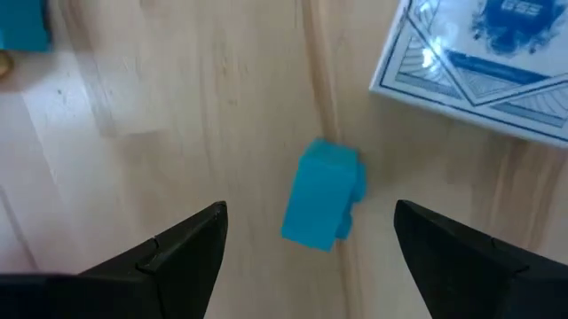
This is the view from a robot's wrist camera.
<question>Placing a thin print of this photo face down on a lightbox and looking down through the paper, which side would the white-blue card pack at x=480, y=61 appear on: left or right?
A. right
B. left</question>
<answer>B</answer>
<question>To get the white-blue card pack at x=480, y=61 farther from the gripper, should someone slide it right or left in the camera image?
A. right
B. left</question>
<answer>A</answer>
